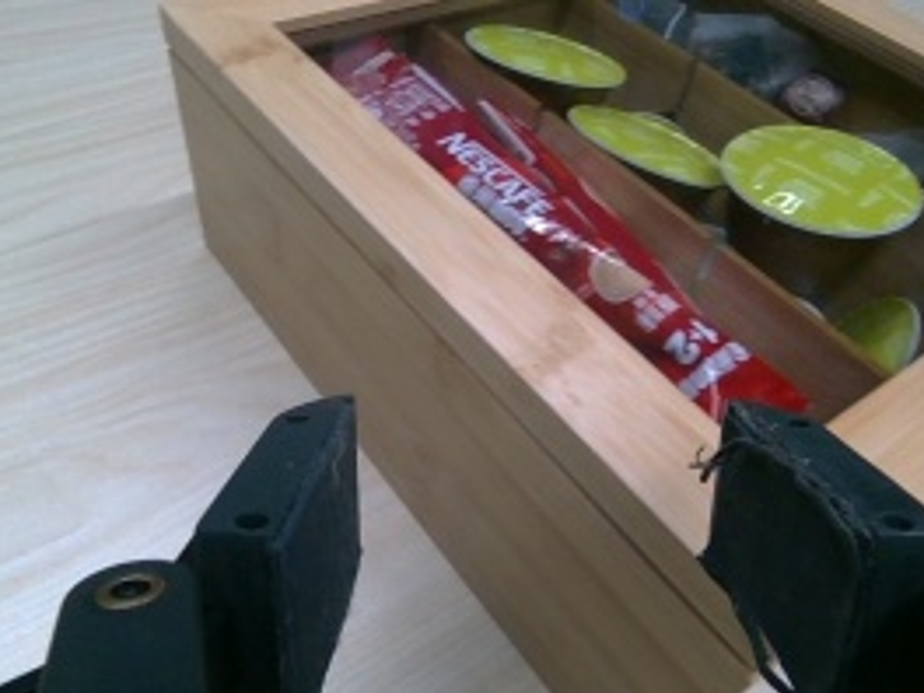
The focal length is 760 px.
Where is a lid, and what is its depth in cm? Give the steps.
Location: (806, 173)
Endpoints: (721, 160), (923, 201)
Size in the image = √((923 - 721)² + (201 - 160)²) = 206 px
Real size ≈ 5.4 cm
Distance = focal length × real size / size in the image = 760 × 5.4 / 206 = 19.9 cm
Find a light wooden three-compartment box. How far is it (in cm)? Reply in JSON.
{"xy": [533, 439], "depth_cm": 14.5}
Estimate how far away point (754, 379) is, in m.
0.163
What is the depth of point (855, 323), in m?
0.216
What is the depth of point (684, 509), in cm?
12.4
